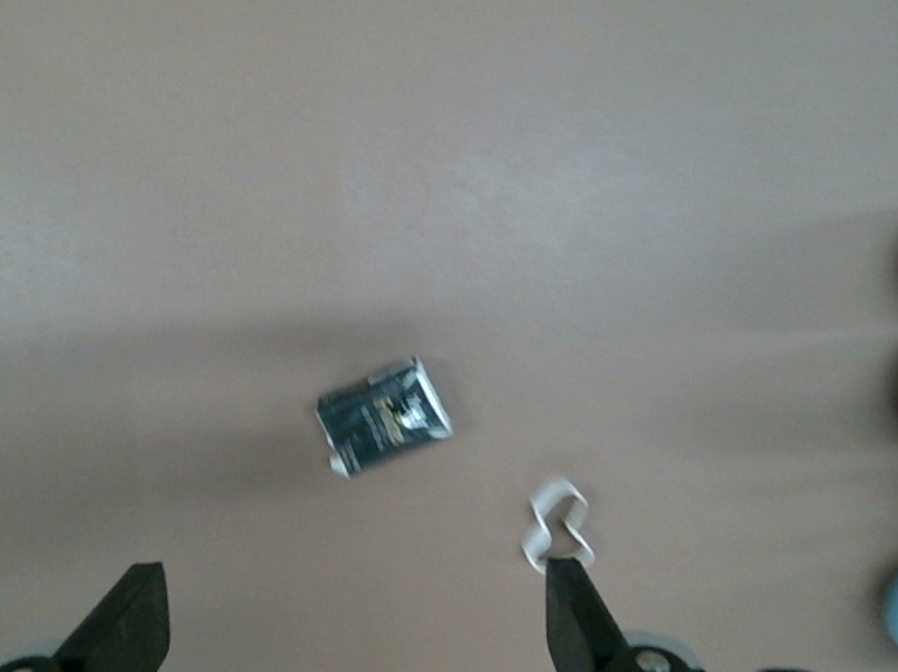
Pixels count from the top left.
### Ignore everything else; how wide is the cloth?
No cloth in view, so I can't say.

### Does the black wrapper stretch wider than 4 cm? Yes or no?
yes

